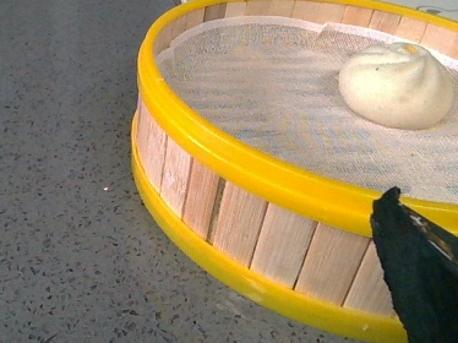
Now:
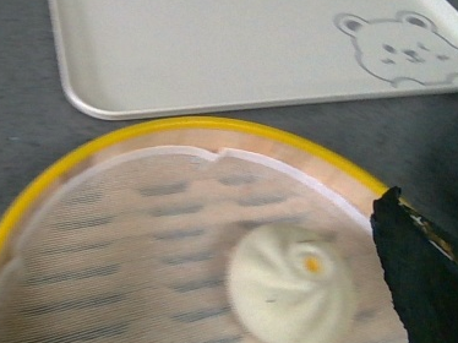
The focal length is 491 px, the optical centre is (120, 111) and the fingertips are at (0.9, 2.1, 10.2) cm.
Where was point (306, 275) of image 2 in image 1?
[405, 53]
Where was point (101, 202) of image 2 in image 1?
[229, 52]
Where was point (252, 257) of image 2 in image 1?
[359, 58]
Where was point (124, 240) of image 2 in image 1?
[250, 70]
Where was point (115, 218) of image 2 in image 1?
[242, 61]
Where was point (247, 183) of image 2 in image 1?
[349, 50]
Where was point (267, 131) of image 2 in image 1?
[362, 2]
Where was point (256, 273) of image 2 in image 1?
[362, 59]
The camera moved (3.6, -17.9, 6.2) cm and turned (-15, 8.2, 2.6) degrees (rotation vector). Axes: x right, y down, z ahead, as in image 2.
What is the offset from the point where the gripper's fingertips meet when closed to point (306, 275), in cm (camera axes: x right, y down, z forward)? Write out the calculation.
In image 1: (405, 53)
Lens distortion: small
With the camera's turn undone = (405, 53) rotated by (15, -8.2, -2.6) degrees = (327, -87)
Disparity in y = -87 − 275 = -362 px
Pixels from centre = -87 − 111 = -198 px
Depth = (focal length × move down − pixels from centre × move ahead) / disparity = (491 × (-17.9) − (-198) × 6.2) / (-362) = (-8788.9 − (-1227.6)) / (-362) = -7561.3 / (-362) = 20.9 cm
Right of the camera = (x − centre x) × depth / focal length = (306 − 120) × 20.9 / 491 = 7.9 cm
Down from the camera = (y − centre y) × depth / focal length = (275 − 111) × 20.9 / 491 = 7.0 cm
Offset = (right, down, depth) − fingertips = (7.9, 7.0, 20.9) − (0.9, 2.1, 10.2) = (7.0, 4.9, 10.7) cm
Between the fingers? no
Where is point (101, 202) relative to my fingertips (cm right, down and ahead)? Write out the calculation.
In image 1: (229, 52)
Lens distortion: small
With the camera's turn undone = (229, 52) rotated by (15, -8.2, -2.6) degrees = (156, -87)
Disparity in y = -87 − 202 = -289 px
Pixels from centre = -87 − 111 = -198 px
Depth = (focal length × move down − pixels from centre × move ahead) / disparity = (491 × (-17.9) − (-198) × 6.2) / (-289) = (-8788.9 − (-1227.6)) / (-289) = -7561.3 / (-289) = 26.2 cm
Right of the camera = (x − centre x) × depth / focal length = (101 − 120) × 26.2 / 491 = -1.0 cm
Down from the camera = (y − centre y) × depth / focal length = (202 − 111) × 26.2 / 491 = 4.9 cm
Offset = (right, down, depth) − fingertips = (-1.0, 4.9, 26.2) − (0.9, 2.1, 10.2) = (-1.9, 2.8, 16.0) cm
Between the fingers? no
